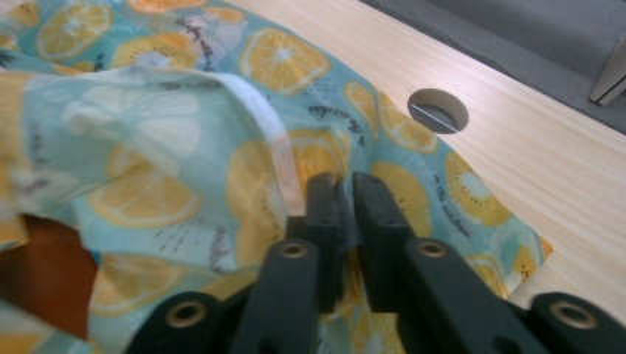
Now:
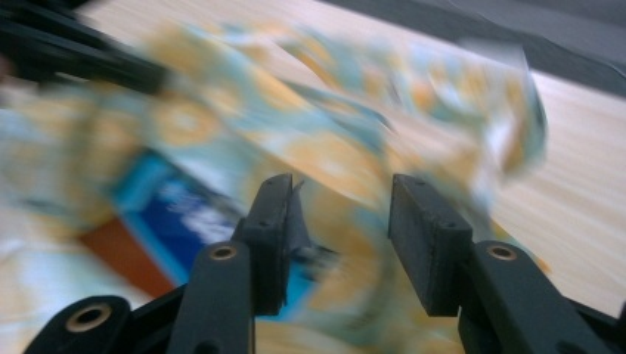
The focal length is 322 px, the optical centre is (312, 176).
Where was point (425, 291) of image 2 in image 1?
on the gripper
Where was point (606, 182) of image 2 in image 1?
[598, 220]
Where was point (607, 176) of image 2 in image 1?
[599, 213]
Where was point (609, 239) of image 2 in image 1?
[603, 290]
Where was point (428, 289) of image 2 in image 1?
on the gripper
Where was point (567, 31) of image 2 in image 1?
[519, 63]
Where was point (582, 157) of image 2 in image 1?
[574, 188]
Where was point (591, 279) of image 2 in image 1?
hidden
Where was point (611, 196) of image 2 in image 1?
[605, 238]
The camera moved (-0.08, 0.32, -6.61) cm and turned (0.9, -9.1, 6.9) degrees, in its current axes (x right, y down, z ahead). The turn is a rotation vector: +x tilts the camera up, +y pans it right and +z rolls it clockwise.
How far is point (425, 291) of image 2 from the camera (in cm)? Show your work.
Match in image 1: it moves with the camera, so can't triangulate
Depth ≈ 7.4 cm
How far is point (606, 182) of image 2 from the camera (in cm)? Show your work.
Match in image 1: (598, 220)
Lens distortion: small
With the camera's turn undone = (598, 220) rotated by (-0.9, 9.1, -6.9) degrees = (711, 189)
Parallax in x = 711 − 606 = 105 px
Pixels from centre = 711 − 312 = 399 px
Depth = (focal length × move right − pixels from centre × move ahead) ÷ parallax = (322 × (-0.08) − 399 × (-6.61)) ÷ 105 = (-25.76 − (-2637.39)) ÷ 105 = 2611.63 ÷ 105 = 24.9 cm
